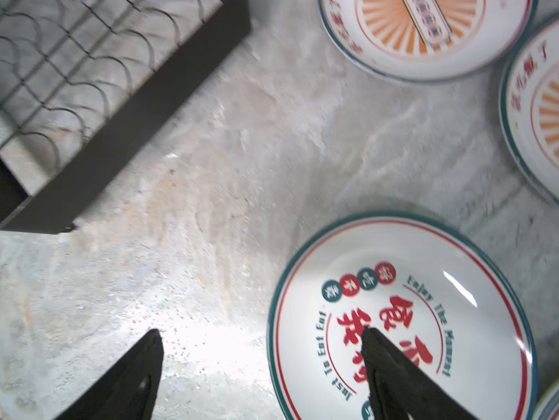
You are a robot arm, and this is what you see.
Could you say whether the orange sunburst located at (385, 21) or the dish rack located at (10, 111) is closer to the end effector tips?
the orange sunburst
